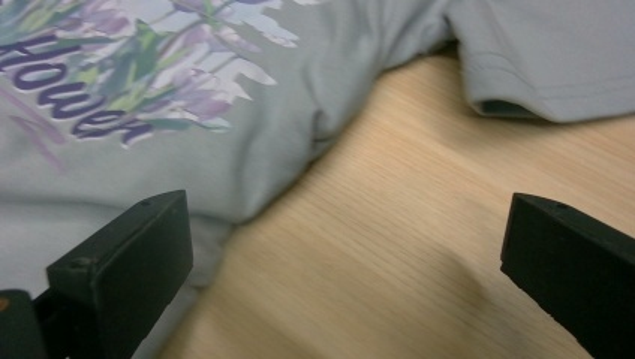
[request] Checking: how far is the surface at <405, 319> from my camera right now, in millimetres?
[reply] 100 millimetres
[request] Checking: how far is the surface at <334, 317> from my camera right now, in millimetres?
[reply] 100 millimetres
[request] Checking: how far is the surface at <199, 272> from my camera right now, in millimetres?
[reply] 101 millimetres
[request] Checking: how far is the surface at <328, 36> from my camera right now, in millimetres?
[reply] 140 millimetres
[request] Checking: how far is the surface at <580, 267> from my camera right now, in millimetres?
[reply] 64 millimetres
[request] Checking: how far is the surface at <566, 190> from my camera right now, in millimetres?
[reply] 118 millimetres
